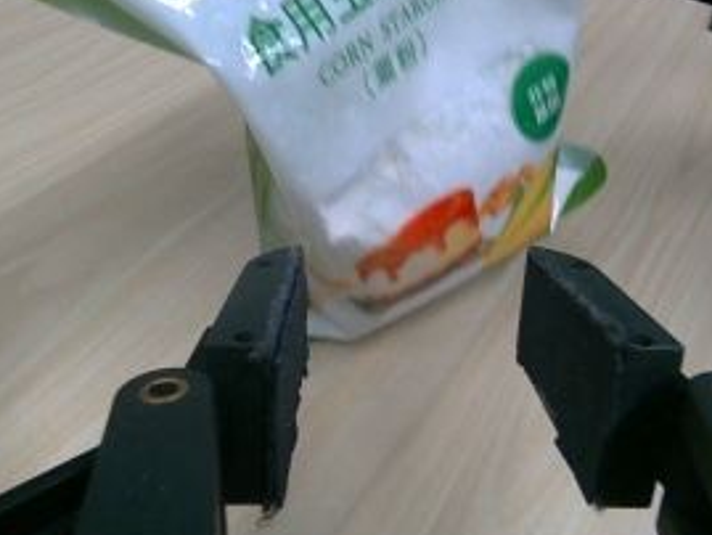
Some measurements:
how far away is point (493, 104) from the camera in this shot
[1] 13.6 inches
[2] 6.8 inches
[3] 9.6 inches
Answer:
[2]
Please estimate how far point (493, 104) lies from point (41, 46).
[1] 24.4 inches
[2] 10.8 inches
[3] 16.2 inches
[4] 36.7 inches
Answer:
[2]
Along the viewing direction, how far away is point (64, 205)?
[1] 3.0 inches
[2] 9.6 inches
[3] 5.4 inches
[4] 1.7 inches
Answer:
[2]
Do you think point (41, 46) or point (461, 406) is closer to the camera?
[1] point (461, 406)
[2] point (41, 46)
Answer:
[1]
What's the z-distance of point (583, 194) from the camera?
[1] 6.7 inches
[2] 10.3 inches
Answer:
[2]
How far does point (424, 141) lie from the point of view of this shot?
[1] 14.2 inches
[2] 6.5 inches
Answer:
[2]
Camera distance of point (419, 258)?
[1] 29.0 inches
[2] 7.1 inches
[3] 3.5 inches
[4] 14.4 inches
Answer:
[2]
